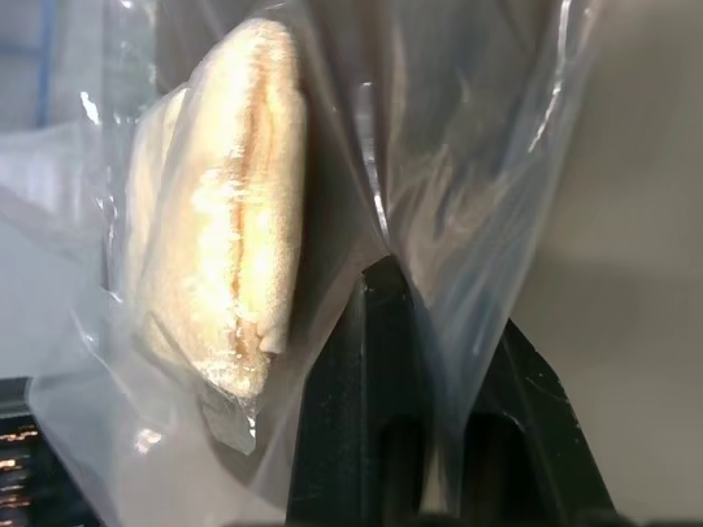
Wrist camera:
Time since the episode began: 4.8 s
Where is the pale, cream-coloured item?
Inside the clear plastic bag
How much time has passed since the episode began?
4.8 seconds have passed since the episode began.
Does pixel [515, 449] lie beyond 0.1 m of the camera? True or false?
False
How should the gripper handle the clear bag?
Pinch a loose fold of the plastic and lift gently, without squeezing what's inside.
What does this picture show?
A close-up of black gripper fingers at a clear plastic bag with a pale, oblong item inside, above a plain greyish surface.
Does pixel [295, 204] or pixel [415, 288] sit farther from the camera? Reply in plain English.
Pixel [295, 204] is farther.
